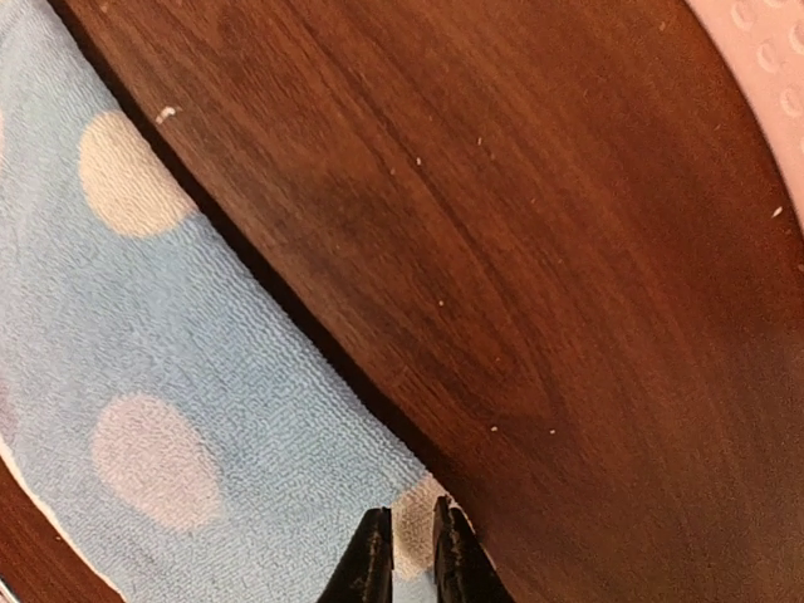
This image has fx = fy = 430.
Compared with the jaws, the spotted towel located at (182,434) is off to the left.
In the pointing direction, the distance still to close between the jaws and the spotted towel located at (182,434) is 1.9 centimetres.
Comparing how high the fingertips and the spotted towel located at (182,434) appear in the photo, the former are lower.
